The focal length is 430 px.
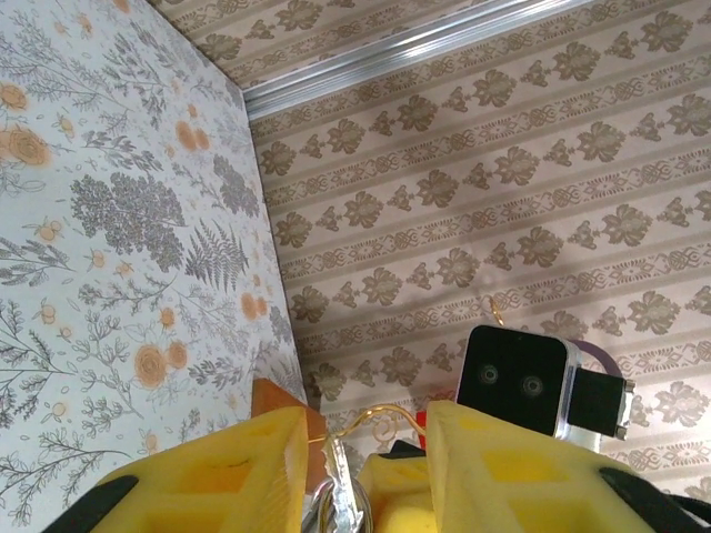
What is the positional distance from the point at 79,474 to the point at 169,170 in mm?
327

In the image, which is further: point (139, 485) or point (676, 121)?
point (676, 121)

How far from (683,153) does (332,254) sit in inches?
23.07

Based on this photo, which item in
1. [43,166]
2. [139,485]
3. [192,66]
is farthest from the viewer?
[192,66]

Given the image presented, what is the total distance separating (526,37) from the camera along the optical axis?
28.78 inches

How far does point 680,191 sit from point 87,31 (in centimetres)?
81.3

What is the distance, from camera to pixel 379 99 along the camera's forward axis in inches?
30.69

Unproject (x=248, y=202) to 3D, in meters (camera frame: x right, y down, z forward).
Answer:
(-0.177, -0.103, 0.689)

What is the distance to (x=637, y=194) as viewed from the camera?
0.678m

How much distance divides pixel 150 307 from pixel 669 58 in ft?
2.736

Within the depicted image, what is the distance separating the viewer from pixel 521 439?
0.239 feet

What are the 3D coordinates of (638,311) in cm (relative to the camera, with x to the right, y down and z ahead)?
(43.3, 6.9, 66.6)

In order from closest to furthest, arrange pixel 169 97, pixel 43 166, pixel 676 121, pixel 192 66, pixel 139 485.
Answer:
pixel 139 485 < pixel 43 166 < pixel 169 97 < pixel 192 66 < pixel 676 121

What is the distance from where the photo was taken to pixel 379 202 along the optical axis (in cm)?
76.7

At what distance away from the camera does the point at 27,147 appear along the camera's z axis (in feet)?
1.066

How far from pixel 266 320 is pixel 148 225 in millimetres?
251

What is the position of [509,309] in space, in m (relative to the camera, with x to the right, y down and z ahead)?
(0.246, 0.069, 0.708)

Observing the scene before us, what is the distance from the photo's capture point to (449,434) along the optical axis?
0.076 m

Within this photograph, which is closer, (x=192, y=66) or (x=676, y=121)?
(x=192, y=66)

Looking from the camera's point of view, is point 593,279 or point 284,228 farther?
point 284,228

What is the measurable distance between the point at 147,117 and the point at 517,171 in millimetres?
555

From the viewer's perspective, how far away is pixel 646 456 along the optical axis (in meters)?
0.650

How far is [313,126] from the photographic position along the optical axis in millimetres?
805
